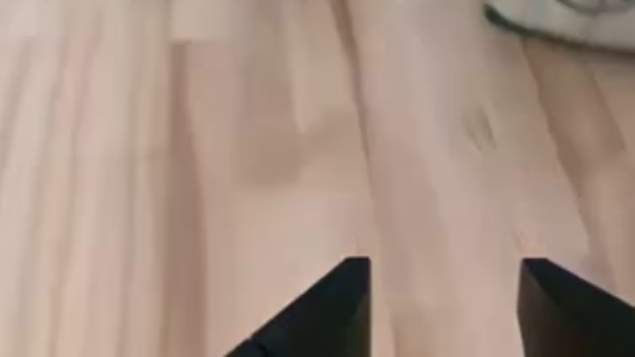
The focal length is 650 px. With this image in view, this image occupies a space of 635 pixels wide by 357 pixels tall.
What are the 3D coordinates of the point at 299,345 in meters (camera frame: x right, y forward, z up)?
(-0.002, 0.074, -0.019)

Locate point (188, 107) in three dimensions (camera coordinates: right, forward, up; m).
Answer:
(-0.094, 0.499, 0.053)

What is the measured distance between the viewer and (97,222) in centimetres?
44.9

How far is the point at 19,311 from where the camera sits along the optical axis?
1.372 ft

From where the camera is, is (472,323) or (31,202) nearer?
(472,323)

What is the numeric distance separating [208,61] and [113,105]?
7.8 cm

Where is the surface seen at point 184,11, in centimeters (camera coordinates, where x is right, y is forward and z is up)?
(-10.9, 55.9, 14.0)

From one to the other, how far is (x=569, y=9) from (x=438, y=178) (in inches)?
6.08

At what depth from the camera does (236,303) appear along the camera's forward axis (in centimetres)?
40.6

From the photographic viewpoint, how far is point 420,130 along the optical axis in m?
0.467

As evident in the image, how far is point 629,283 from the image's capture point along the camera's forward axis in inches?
15.20

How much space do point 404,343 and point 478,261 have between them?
2.85 inches

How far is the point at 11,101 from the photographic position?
518mm

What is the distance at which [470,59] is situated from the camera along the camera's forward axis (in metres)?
0.503

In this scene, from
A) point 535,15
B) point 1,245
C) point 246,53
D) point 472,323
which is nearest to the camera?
point 472,323

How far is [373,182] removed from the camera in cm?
44.6

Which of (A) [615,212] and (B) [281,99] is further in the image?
(B) [281,99]

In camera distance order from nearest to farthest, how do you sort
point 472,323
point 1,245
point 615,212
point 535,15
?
1. point 472,323
2. point 615,212
3. point 1,245
4. point 535,15

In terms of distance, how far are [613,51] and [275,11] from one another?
10.92 inches

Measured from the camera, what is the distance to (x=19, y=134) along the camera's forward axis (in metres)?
0.499

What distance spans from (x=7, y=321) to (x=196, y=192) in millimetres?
136

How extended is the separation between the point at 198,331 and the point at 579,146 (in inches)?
11.22

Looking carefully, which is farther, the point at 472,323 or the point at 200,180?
the point at 200,180
